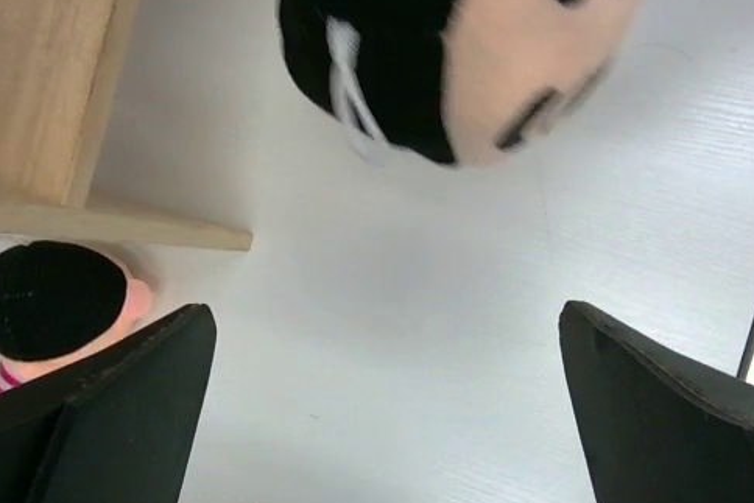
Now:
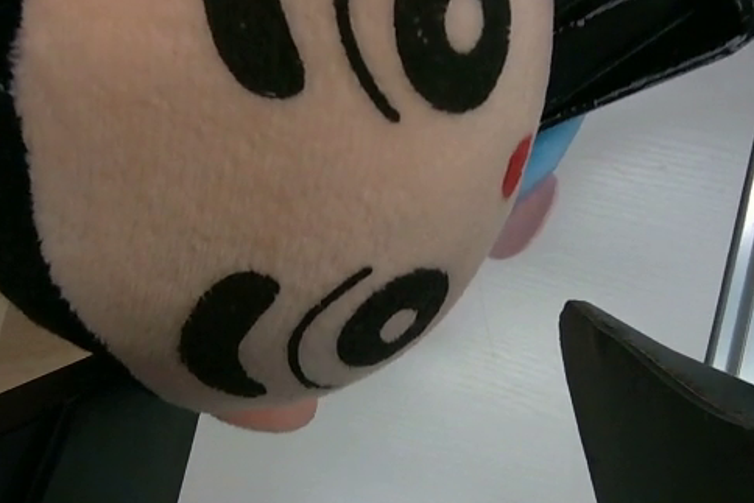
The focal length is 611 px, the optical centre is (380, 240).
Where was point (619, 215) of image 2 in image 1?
[685, 100]
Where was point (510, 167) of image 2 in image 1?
moved
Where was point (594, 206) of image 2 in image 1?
[658, 92]
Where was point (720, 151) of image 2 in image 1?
out of view
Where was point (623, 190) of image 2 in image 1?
[691, 75]
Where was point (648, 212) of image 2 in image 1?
[717, 96]
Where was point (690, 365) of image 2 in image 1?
on the gripper
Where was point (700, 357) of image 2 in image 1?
out of view
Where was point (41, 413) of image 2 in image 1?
on the gripper
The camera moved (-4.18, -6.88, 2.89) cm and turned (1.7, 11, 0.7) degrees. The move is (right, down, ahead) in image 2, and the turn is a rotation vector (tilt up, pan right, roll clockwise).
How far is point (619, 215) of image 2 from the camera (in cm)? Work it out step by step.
Match in image 1: (685, 100)
Lens distortion: small
Without the rotation = (685, 100) rotated by (-1.7, -11, -0.7) degrees = (547, 125)
Shift in y = 125 - 215 = -90 px
Pixels from centre = 125 - 240 = -115 px
Depth = (focal length · move down - pixels from centre · move ahead) / shift = (611 · (-6.88) - (-115) · 2.89) / (-90) = (-4203.68 - (-332.35)) / (-90) = -3871.33 / (-90) = 43.0 cm
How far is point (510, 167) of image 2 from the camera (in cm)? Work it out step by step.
Match in image 1: it moved, so can't triangulate
Estimated depth ≈ 8.7 cm
